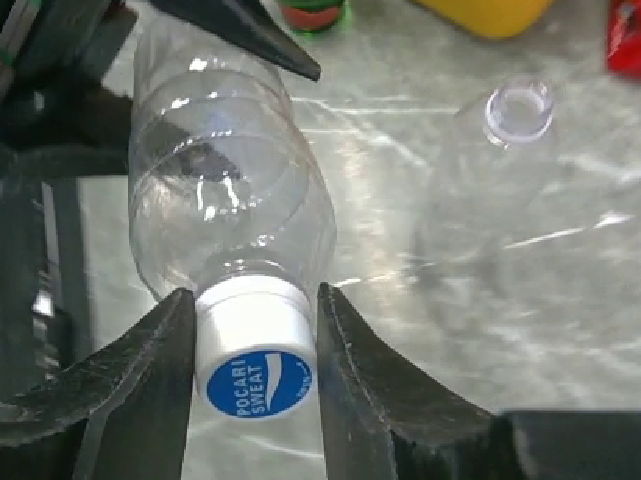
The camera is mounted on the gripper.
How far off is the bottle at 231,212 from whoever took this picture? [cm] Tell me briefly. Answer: The distance between the lens and the bottle at 231,212 is 16 centimeters.
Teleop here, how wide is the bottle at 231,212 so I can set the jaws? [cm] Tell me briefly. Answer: Width-wise, the bottle at 231,212 comes in at 6 centimeters.
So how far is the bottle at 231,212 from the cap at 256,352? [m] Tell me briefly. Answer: The bottle at 231,212 and the cap at 256,352 are 0.05 meters apart.
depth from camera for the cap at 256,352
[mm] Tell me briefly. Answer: The cap at 256,352 lies at roughly 130 millimeters from the camera.
